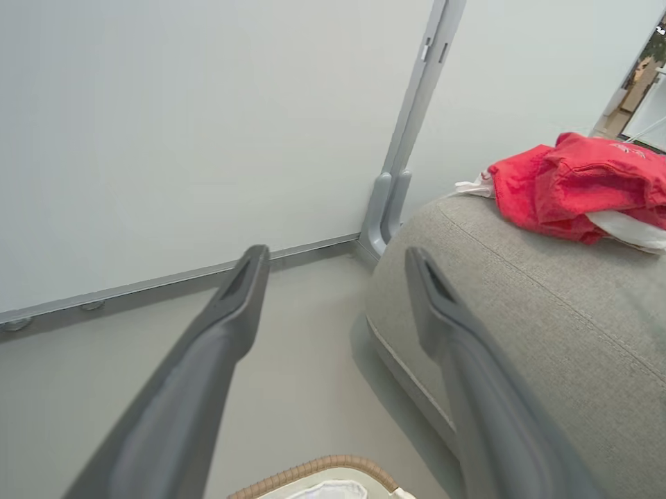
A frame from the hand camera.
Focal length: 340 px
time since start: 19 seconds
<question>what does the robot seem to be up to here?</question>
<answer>it looks like it may be tidying up some fabric, though it's hard to be sure from one photo.</answer>
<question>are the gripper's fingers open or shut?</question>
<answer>they're open, with a clear gap between them.</answer>
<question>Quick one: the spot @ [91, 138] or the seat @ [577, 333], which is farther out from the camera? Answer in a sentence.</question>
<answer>Depth comparison of the seat @ [577, 333] and the spot @ [91, 138]: the farther is the spot @ [91, 138].</answer>
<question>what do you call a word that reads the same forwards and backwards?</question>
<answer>it's called a palindrome.</answer>
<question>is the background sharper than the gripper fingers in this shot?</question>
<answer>yes, the fingers look a bit blurry while the things behind them are clearer.</answer>
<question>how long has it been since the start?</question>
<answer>it's been 19 seconds.</answer>
